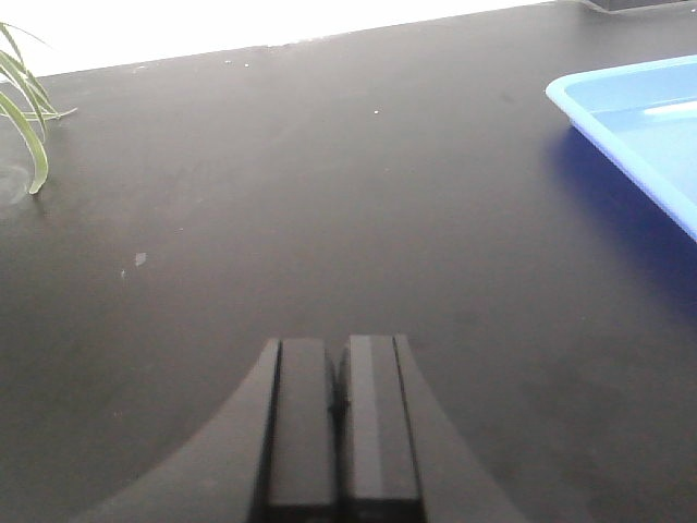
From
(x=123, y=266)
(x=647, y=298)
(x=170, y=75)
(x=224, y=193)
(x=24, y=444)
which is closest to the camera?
(x=24, y=444)

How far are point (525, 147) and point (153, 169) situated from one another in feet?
1.080

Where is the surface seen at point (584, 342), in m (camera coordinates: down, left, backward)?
(0.051, -0.124, -0.271)

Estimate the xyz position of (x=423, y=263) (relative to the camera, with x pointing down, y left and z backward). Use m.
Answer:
(0.015, -0.054, -0.337)

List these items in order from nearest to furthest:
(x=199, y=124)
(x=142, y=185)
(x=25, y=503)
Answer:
(x=25, y=503) → (x=142, y=185) → (x=199, y=124)

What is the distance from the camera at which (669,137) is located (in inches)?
16.42

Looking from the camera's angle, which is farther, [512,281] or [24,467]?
[512,281]

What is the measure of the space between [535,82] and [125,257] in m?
0.417

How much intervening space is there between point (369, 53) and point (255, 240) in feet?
1.293

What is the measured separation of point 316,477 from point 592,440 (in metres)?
0.195

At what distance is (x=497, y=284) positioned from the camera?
0.312 metres

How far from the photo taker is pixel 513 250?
1.103 ft

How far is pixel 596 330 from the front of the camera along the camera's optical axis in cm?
27.6

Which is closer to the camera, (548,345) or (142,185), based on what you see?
(548,345)

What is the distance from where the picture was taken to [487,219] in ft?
1.197

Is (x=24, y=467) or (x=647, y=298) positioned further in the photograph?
(x=647, y=298)

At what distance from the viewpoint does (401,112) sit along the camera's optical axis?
20.72 inches

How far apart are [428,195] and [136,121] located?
369 mm

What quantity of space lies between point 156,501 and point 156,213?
1.291 feet

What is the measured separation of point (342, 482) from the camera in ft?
0.253

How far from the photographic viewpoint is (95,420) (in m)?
0.273

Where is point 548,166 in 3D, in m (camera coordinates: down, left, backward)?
(-0.056, -0.160, -0.408)

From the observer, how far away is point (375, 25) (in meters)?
0.774
